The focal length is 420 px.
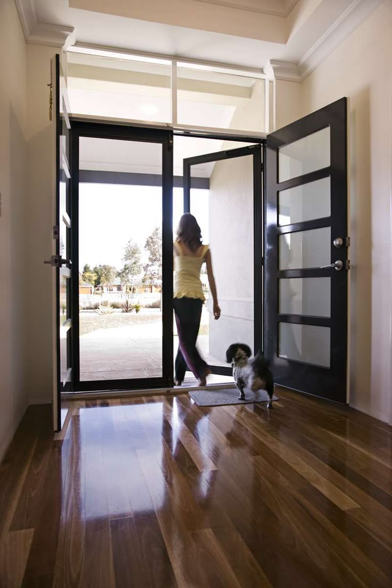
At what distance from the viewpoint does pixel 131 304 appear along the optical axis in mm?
3834

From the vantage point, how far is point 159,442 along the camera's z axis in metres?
2.34

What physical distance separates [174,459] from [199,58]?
3204 millimetres

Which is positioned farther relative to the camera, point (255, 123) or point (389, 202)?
point (255, 123)

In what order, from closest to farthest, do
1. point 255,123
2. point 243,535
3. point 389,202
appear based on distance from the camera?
point 243,535 → point 389,202 → point 255,123

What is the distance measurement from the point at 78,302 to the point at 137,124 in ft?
4.98

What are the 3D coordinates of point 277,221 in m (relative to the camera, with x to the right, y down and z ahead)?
(0.69, -0.62, 3.59)

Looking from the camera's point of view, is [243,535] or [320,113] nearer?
[243,535]

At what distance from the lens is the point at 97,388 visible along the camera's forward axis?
11.2 feet

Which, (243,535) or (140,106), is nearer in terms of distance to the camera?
(243,535)

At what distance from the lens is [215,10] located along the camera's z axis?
10.5ft

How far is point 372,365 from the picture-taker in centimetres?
288

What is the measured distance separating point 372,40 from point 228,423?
9.00 feet

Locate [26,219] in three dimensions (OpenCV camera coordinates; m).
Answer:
(-1.26, -0.55, 3.13)

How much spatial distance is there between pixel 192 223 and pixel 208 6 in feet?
5.40

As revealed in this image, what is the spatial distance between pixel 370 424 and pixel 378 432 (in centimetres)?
14

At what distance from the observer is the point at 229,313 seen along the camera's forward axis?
174 inches

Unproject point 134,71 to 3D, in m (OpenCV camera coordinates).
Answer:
(-0.51, -1.86, 3.51)

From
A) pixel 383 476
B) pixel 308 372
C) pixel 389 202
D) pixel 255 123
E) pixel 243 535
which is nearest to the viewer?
pixel 243 535

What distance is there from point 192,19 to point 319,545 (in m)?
3.40

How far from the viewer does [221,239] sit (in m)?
4.41

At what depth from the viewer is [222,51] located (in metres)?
3.46

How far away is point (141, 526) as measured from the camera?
1511 millimetres
